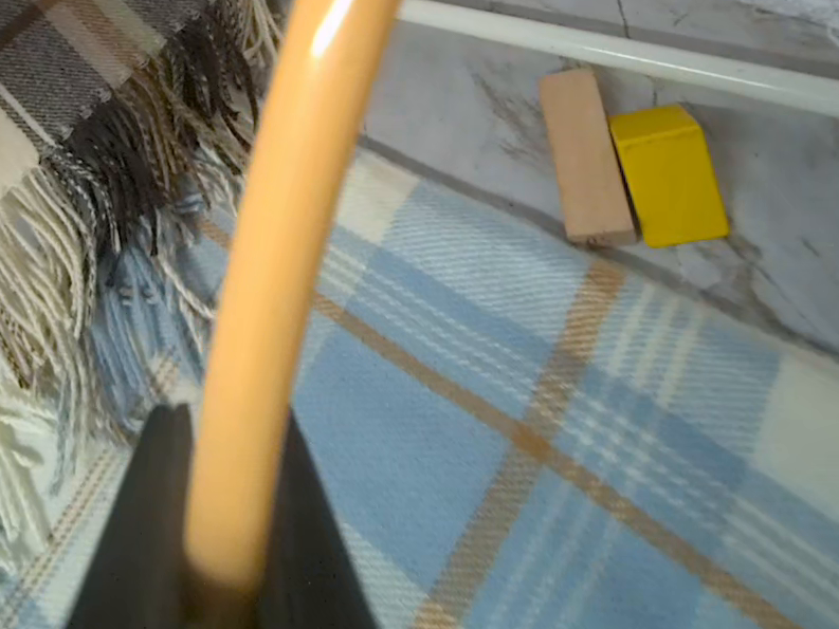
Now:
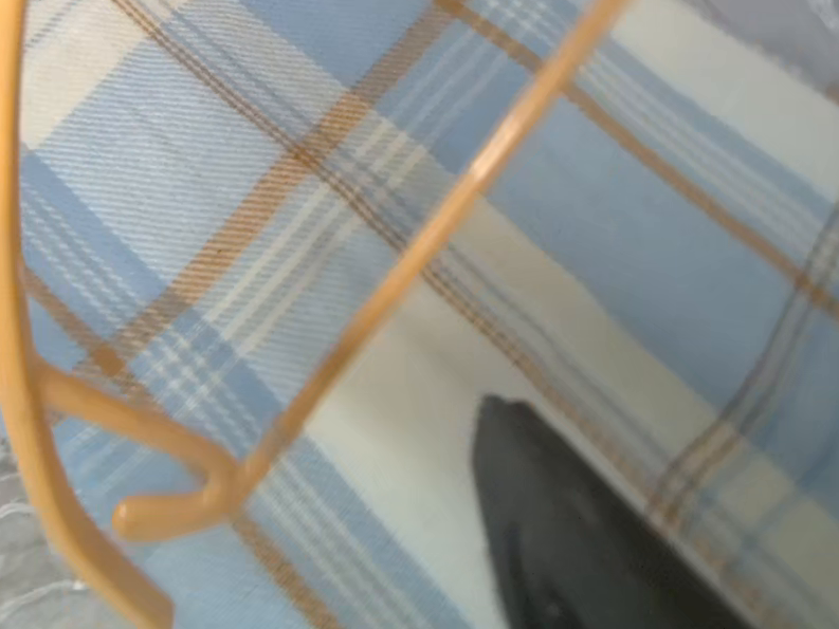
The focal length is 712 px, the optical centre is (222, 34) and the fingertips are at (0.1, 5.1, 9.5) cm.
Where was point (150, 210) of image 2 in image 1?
out of view
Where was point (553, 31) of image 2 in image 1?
[672, 478]
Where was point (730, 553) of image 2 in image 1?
out of view
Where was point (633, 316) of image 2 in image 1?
out of view
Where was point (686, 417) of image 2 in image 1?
out of view
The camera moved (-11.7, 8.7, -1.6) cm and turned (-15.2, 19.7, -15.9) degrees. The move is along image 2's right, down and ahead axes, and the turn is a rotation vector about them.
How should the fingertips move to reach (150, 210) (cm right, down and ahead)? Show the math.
Match in image 1: out of view, so can't triangulate
Depth by eye ≈ 28.5 cm
Right of the camera ≈ -2.9 cm
Down from the camera ≈ 6.6 cm
From the fingertips = (right, down, depth) − fingertips = (-2.9, 6.6, 28.5) − (0.1, 5.1, 9.5) = (-3.0, 1.5, 19.0) cm
Between the fingers? no
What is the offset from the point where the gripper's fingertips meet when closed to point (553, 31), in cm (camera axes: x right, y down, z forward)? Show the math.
Match in image 1: (672, 478)
Lens distortion: small
Without the rotation = (672, 478) rotated by (15.2, -19.7, 15.9) degrees = (270, 269)
Shift in x = 270 − 553 = -283 px
Pixels from centre = 270 − 222 = 48 px
Depth = (focal length × move right − pixels from centre × move ahead) / shift = (712 × (-11.7) − 48 × (-1.6)) / (-283) = (-8330.4 − (-76.8)) / (-283) = -8253.6 / (-283) = 29.2 cm
Right of the camera = (x − centre x) × depth / focal length = (553 − 222) × 29.2 / 712 = 13.6 cm
Down from the camera = (y − centre y) × depth / focal length = (31 − 34) × 29.2 / 712 = -0.1 cm
From the fingertips = (right, down, depth) − fingertips = (13.6, -0.1, 29.2) − (0.1, 5.1, 9.5) = (13.5, -5.2, 19.7) cm
Between the fingers? no
